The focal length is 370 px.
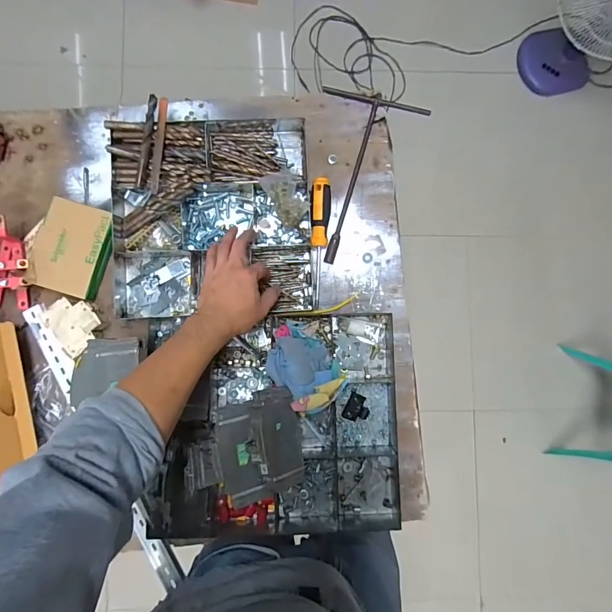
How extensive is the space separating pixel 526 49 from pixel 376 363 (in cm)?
133.7

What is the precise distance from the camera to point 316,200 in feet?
1.880

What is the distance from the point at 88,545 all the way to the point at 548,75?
168.3cm

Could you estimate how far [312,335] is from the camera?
1.856ft

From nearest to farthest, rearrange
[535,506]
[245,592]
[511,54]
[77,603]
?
1. [77,603]
2. [245,592]
3. [511,54]
4. [535,506]

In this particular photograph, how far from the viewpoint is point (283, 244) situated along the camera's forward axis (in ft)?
1.939

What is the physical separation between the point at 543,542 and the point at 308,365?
1.919m

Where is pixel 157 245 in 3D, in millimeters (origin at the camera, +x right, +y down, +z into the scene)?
(-234, -95, 585)

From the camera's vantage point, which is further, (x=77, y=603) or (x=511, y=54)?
(x=511, y=54)

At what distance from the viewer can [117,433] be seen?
0.318m

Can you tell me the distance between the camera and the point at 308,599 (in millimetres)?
398

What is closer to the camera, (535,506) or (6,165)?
(6,165)

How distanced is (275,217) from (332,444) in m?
0.369

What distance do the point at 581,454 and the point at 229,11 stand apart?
1857mm

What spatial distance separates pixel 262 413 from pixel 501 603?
84.00 inches

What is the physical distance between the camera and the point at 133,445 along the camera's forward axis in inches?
12.75

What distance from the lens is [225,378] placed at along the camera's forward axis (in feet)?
1.892

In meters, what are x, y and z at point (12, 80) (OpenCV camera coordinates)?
(-1.278, -0.979, 1.608)

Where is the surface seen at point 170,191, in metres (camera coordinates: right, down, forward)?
(-0.207, -0.174, 0.564)

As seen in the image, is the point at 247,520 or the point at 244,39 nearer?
the point at 247,520

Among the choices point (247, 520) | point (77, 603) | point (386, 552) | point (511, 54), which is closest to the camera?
point (77, 603)

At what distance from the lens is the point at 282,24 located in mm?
1308

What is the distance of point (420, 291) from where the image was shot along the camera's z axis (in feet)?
4.762
